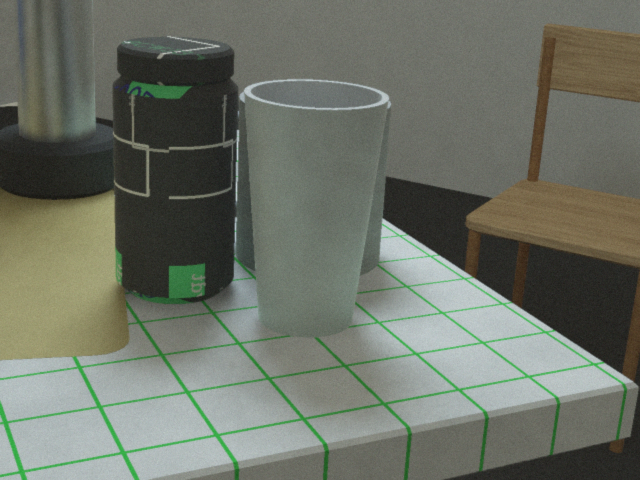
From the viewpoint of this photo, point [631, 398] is 46 cm away.
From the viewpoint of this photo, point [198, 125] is 49 cm away.
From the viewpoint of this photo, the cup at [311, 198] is 46 cm away.
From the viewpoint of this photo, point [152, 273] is 51 cm away.
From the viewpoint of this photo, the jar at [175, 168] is 49 cm away.
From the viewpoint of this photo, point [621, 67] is 239 cm away.
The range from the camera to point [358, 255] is 49 cm.
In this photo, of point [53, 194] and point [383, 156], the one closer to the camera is point [383, 156].
